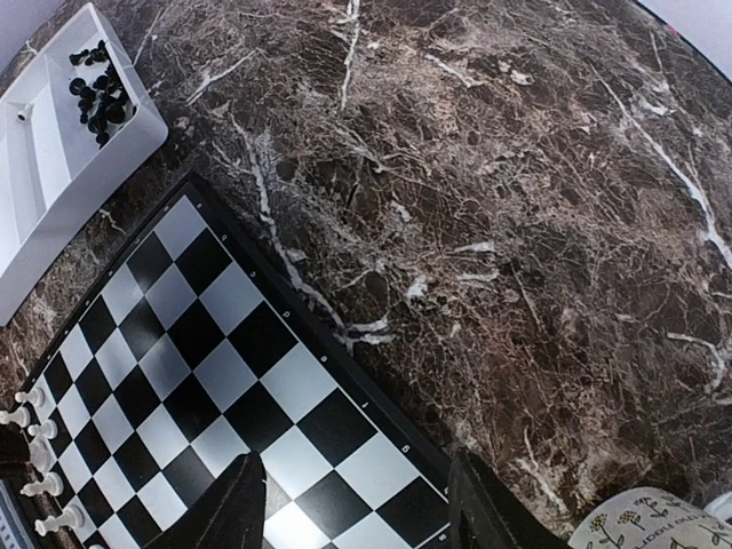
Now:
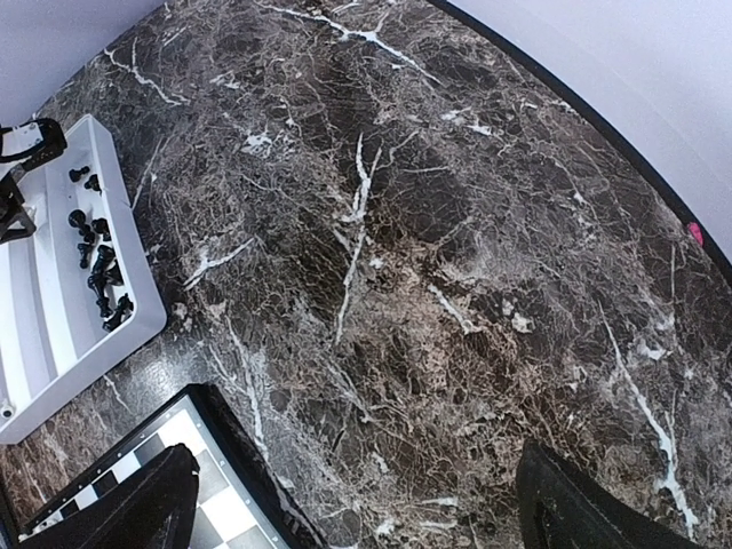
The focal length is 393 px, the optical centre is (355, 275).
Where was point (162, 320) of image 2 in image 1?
[164, 134]
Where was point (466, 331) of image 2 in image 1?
[468, 85]
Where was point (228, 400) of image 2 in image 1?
[231, 185]
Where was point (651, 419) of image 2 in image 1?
[673, 166]
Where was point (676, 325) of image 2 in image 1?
[671, 90]
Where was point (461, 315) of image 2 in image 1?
[461, 73]
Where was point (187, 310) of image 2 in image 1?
[189, 120]
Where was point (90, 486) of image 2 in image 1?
[77, 325]
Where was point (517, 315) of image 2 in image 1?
[515, 71]
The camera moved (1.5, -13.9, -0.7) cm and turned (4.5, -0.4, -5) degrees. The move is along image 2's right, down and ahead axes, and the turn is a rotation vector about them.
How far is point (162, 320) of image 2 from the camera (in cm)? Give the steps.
Match in image 1: (164, 134)
Lens distortion: too large to triangulate
Estimated depth ≈ 28.6 cm
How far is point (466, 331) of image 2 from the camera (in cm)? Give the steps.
Match in image 1: (468, 85)
Lens distortion: too large to triangulate
Estimated depth ≈ 25.2 cm
